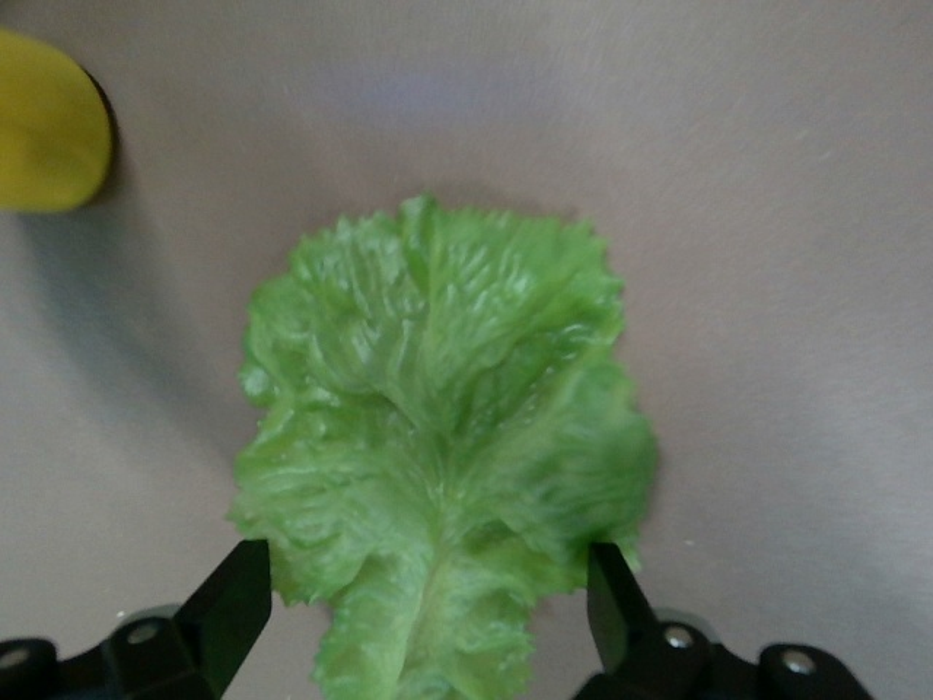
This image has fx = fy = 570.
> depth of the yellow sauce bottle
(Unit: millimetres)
148 mm
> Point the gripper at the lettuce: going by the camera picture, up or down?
up
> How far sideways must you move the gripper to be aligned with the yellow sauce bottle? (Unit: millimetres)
99 mm to the left
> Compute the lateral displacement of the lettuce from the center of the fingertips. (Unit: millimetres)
6 mm to the right
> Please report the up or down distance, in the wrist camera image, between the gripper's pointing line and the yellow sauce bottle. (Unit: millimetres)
117 mm up
